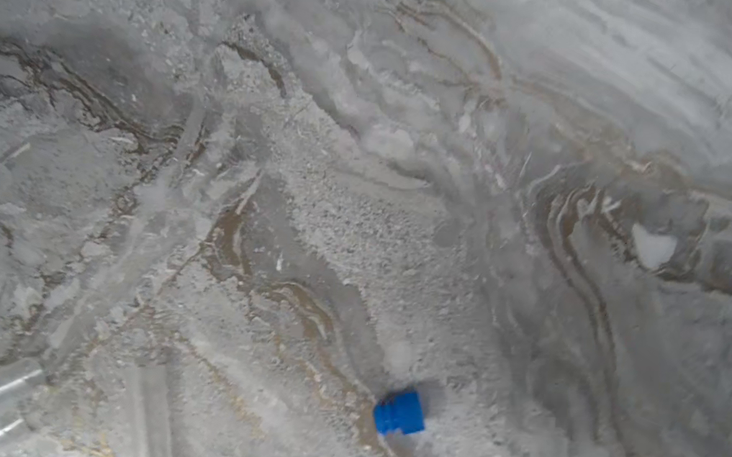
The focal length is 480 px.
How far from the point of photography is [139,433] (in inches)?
7.81

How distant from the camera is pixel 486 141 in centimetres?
23.8

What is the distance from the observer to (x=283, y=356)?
209mm

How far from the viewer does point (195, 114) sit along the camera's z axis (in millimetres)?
234

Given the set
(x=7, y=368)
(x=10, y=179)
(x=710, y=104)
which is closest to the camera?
(x=7, y=368)

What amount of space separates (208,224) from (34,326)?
0.280 ft

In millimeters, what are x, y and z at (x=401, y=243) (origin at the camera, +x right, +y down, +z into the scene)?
(16, 7, 224)

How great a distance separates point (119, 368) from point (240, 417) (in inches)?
2.20

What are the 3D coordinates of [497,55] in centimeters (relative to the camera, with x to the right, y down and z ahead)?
(6.5, -7.8, 25.0)

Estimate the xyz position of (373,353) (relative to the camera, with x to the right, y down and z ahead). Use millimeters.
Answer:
(3, 53, 211)

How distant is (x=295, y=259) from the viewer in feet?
0.720

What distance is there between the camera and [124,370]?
0.670ft

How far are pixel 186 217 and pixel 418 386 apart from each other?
0.126 m

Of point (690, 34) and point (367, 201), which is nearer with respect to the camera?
point (367, 201)

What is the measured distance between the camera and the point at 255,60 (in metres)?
0.242

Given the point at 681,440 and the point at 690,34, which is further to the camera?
the point at 690,34

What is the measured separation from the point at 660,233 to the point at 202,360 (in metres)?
0.218

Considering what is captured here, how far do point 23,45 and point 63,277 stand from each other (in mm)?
107

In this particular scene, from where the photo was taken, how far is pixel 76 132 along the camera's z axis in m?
0.229

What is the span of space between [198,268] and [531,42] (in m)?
0.191

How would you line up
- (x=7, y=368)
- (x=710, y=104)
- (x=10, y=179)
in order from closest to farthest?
(x=7, y=368) → (x=10, y=179) → (x=710, y=104)

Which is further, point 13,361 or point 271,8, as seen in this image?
point 271,8

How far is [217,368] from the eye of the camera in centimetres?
20.7
